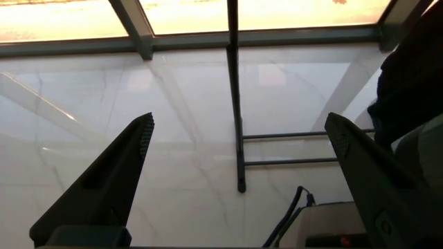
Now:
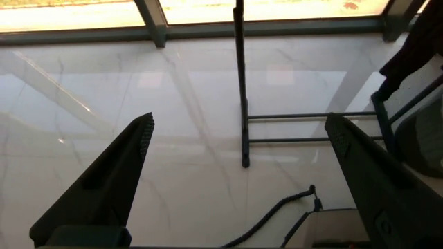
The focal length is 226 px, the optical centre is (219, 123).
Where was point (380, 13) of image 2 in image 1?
[376, 22]
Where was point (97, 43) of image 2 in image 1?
[78, 55]
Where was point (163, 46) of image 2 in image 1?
[150, 58]
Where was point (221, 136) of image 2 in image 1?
[215, 157]
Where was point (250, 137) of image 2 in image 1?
[245, 160]
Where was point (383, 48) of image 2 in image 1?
[379, 59]
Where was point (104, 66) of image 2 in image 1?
[87, 81]
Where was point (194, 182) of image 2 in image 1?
[188, 207]
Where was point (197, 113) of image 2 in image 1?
[189, 132]
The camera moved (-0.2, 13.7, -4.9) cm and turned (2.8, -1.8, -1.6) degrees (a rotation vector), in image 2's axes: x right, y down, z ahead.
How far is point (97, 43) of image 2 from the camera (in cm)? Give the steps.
In image 1: (78, 55)
Lens distortion: small
Corrected for the turn = (78, 55) rotated by (-2.8, 1.8, 1.6) degrees = (91, 64)
Parallax in y = 64 - 43 = 21 px
Pixels from centre = 64 - 123 = -59 px
Depth = (focal length × move down - pixels from centre × move ahead) / parallax = (226 × 13.7 - (-59) × (-4.9)) / 21 = (3096.2 - 289.1) / 21 = 2807.1 / 21 = 133.7 cm
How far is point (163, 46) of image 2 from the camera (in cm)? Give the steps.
In image 1: (150, 58)
Lens distortion: small
Corrected for the turn = (150, 58) rotated by (-2.8, 1.8, 1.6) degrees = (160, 69)
Parallax in y = 69 - 46 = 23 px
Pixels from centre = 69 - 123 = -54 px
Depth = (focal length × move down - pixels from centre × move ahead) / parallax = (226 × 13.7 - (-54) × (-4.9)) / 23 = (3096.2 - 264.6) / 23 = 2831.6 / 23 = 123.1 cm
